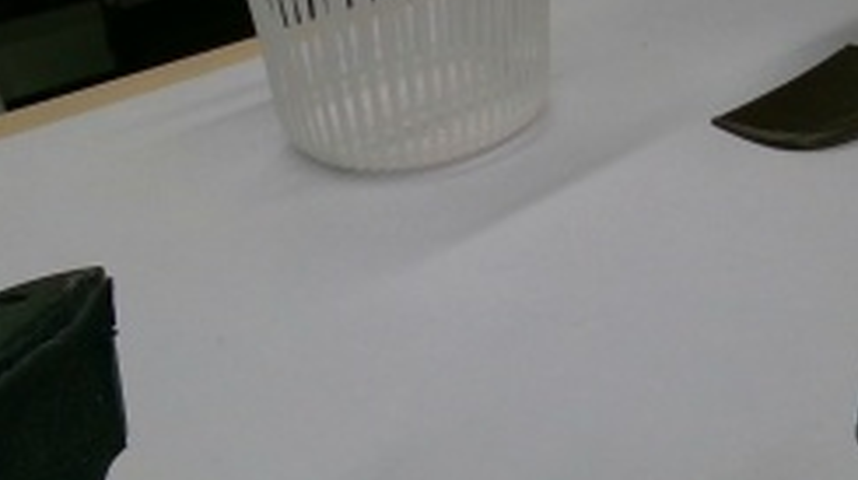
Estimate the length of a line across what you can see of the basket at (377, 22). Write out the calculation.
Actual size ≈ 11.9 cm
Edges: (257, 22), (548, 22)
Size in pixels = 548 - 257 = 291 px
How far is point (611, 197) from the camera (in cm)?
29.4
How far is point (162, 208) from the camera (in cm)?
31.3
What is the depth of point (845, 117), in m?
0.319
